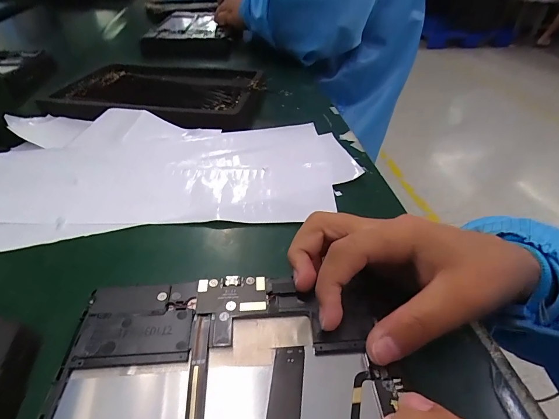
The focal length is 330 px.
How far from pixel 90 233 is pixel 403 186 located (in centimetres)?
159.0

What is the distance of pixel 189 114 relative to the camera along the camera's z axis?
13.73 inches

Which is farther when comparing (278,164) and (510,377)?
(278,164)

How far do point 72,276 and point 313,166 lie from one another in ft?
0.67

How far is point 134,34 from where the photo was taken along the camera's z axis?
1.20 m

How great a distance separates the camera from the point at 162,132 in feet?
1.08

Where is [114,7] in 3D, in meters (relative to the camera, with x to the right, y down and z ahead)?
(-0.575, -0.704, 1.138)

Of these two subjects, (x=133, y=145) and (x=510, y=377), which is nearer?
(x=510, y=377)

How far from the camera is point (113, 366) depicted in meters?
0.14

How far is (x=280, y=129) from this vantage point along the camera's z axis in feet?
1.10

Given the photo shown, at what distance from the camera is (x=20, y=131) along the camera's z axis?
325 mm

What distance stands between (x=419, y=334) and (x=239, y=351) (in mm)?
81

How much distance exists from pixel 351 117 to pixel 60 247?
61.8 cm

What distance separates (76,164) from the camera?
29.8cm

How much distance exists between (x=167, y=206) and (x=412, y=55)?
64.9 centimetres

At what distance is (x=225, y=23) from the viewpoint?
0.61 m

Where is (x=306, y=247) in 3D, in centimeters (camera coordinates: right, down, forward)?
(1.5, 2.1, 17.8)

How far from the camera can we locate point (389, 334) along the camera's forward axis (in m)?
0.14

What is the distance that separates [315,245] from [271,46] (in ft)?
1.57

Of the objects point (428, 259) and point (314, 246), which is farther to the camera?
point (314, 246)

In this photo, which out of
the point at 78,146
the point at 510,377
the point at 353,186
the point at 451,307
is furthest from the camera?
the point at 78,146

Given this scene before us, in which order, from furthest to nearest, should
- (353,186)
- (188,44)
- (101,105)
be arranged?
(188,44) > (101,105) > (353,186)

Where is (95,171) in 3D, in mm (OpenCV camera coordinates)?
(-166, -34, 294)
